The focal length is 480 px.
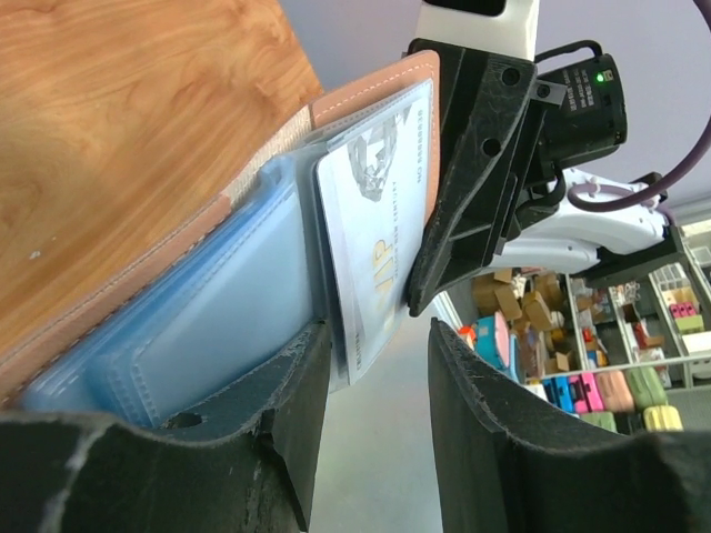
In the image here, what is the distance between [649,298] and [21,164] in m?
5.135

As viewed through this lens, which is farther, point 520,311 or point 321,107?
point 520,311

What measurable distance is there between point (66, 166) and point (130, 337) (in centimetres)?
26.8

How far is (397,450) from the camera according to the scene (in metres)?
0.603

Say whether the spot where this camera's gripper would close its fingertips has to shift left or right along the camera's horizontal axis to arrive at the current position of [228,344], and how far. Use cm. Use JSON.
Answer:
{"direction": "left", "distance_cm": 3.6}

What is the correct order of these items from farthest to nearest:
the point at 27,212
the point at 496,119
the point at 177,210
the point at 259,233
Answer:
the point at 177,210
the point at 27,212
the point at 496,119
the point at 259,233

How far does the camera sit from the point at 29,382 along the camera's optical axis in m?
0.085

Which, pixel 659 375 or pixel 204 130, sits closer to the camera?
pixel 204 130

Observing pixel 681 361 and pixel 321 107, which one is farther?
pixel 681 361

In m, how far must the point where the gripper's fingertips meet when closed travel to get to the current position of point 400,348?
0.552

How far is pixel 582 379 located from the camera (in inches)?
165.25

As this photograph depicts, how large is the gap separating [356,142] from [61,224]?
0.245m

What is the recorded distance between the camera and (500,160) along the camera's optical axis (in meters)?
0.221

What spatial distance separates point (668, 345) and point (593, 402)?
0.891 metres

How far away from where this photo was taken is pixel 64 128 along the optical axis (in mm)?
314

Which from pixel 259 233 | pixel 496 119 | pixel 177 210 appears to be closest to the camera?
pixel 259 233

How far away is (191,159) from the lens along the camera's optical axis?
16.13 inches

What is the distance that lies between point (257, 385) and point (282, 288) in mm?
37

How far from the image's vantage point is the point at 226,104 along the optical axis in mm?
470

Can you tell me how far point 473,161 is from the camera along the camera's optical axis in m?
0.202

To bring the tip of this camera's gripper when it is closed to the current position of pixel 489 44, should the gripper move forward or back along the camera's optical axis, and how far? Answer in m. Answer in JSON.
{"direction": "forward", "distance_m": 0.069}

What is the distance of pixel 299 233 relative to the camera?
0.408 feet

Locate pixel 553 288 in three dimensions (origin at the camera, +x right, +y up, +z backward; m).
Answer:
(2.040, -0.223, -4.825)

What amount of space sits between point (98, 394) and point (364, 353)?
91mm

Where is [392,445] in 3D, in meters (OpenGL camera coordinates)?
(0.047, -0.225, -0.598)

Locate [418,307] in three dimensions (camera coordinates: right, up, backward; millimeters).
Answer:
(24, -15, -179)

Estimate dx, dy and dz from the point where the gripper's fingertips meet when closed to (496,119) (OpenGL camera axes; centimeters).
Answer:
(5.4, 8.2, -5.5)
